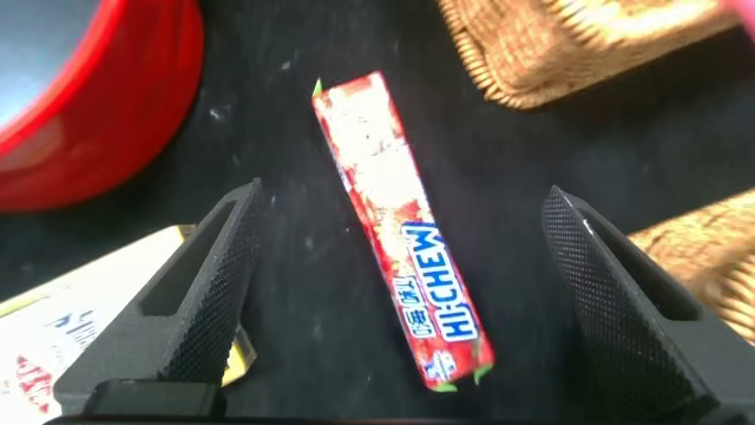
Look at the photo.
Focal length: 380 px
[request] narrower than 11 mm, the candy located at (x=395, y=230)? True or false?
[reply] False.
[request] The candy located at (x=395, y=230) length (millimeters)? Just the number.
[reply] 121
